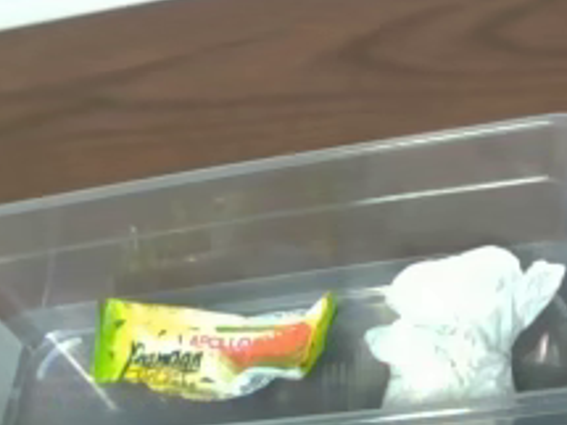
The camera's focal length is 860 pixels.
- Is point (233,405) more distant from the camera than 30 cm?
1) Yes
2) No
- 1) Yes
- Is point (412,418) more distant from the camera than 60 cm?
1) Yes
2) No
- 2) No
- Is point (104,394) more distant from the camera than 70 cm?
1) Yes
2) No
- 2) No
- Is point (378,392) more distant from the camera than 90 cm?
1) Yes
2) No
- 2) No
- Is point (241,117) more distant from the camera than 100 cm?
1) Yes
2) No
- 2) No
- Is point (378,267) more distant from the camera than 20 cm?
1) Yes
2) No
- 1) Yes
